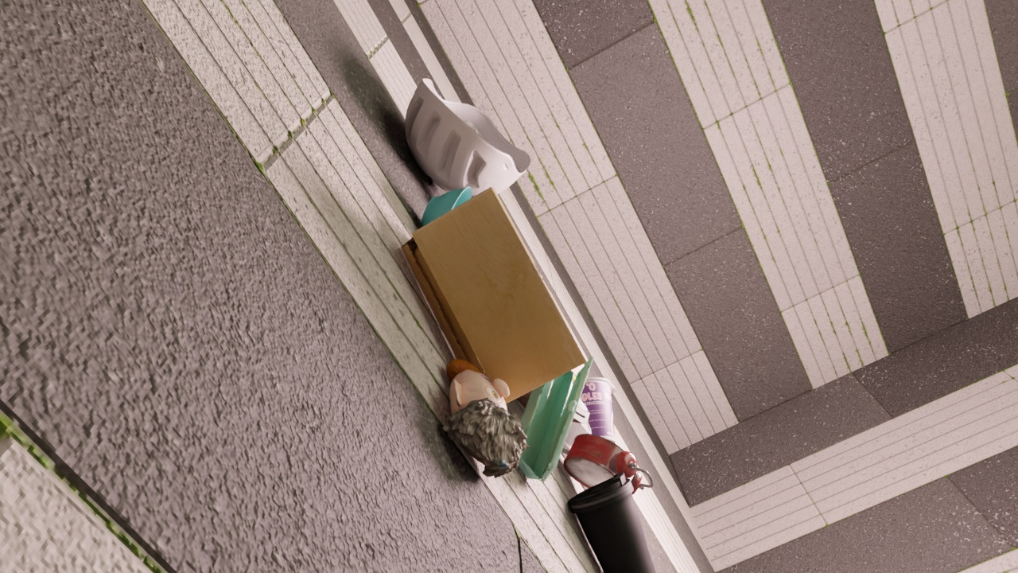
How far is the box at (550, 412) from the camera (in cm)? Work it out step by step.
Edges: (584, 363), (542, 481)
Real size ≈ 17.6 cm
Size in pixels = √((584 - 542)² + (481 - 363)²) = 125 px
Focal length ≈ 730 px
Depth = focal length · real size / size in pixels = 730 · 17.6 / 125 = 102.8 cm
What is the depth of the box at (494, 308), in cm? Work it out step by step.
Edges: (443, 215), (537, 388)
Real size ≈ 25.7 cm
Size in pixels = √((537 - 443)² + (388 - 215)²) = 197 px
Depth = focal length · real size / size in pixels = 730 · 25.7 / 197 = 95.2 cm
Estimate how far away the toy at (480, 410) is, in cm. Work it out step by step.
Edges: (457, 358), (501, 476)
Real size ≈ 14.5 cm
Size in pixels = √((501 - 457)² + (476 - 358)²) = 126 px
Depth = focal length · real size / size in pixels = 730 · 14.5 / 126 = 84.0 cm
